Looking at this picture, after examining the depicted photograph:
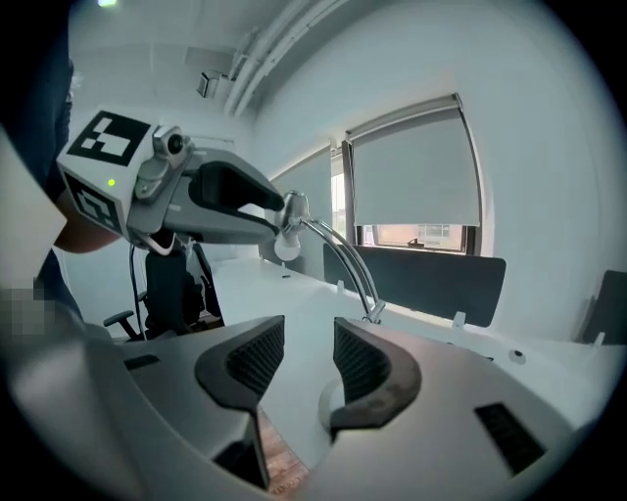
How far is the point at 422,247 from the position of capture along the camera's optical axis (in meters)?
0.918

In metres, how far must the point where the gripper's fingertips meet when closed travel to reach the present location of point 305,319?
0.482

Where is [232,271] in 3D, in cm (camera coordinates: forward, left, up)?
(120.4, 71.2, -20.3)

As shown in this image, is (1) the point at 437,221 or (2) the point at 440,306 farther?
(1) the point at 437,221

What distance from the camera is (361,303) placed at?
629mm

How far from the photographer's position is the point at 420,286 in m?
0.469

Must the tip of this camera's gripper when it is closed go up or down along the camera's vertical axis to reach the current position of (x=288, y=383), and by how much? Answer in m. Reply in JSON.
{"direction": "down", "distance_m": 0.257}

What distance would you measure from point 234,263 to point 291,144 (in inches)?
51.92

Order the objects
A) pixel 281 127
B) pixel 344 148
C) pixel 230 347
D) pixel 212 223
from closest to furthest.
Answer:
pixel 230 347, pixel 212 223, pixel 344 148, pixel 281 127

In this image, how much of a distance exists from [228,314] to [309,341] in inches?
14.73

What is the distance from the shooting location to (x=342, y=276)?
2.486 ft

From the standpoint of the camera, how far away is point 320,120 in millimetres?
848

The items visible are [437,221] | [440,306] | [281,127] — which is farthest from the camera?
[281,127]

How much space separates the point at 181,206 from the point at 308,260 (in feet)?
3.851

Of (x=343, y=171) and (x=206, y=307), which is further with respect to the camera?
(x=206, y=307)

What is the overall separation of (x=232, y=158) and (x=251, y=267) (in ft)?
4.360

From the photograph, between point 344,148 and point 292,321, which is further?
point 344,148

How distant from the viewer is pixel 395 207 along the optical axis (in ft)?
2.363

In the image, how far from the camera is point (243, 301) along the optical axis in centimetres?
67.4

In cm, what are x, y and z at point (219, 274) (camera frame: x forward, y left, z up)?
(112.2, 79.0, -21.9)

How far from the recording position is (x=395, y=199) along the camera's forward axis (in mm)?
715

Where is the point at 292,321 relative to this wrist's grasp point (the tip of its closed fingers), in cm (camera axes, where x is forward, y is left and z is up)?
(41.8, 7.3, -22.4)

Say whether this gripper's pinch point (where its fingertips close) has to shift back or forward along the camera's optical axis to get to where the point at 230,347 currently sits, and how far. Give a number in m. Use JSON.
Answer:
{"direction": "back", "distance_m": 0.045}

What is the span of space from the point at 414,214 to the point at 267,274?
1.049m

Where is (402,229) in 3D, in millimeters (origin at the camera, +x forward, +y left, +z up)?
(1019, -671, 145)

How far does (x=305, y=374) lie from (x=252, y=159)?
2.241m

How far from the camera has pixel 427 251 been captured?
44.3 centimetres
